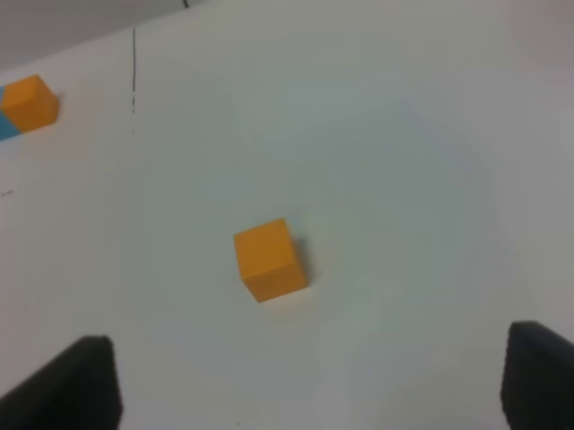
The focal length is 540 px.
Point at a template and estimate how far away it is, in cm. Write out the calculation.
Position in the image: (30, 103)
Edges: (16, 81), (33, 130)
Size in pixels = √((33 - 16)² + (130 - 81)²) = 52 px
Actual size ≈ 5.4 cm
Distance from the camera = focal length · actual size / size in pixels = 540 · 5.4 / 52 = 56.1 cm
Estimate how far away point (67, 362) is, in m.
0.10
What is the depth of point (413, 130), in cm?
48.5
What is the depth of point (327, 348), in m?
0.38
